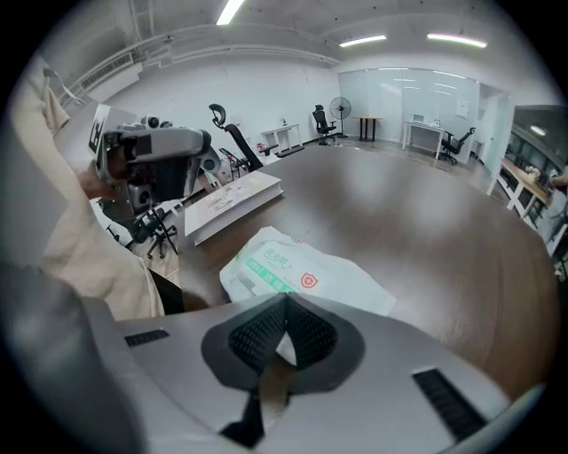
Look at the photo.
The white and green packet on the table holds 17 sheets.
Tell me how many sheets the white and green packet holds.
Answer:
17 sheets
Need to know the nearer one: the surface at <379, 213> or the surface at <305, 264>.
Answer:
The surface at <305, 264>
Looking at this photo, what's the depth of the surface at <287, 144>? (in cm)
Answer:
355.5cm
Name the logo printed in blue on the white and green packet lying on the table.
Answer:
The shield-like logo on the packet is red, not blue.
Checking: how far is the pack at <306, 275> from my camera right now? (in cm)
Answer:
13.7cm
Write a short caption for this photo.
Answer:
Gripper over a packet in an office
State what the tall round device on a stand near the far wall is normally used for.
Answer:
It is a fan, normally used to move air and cool a room.
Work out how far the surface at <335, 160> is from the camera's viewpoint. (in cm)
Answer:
47.8cm
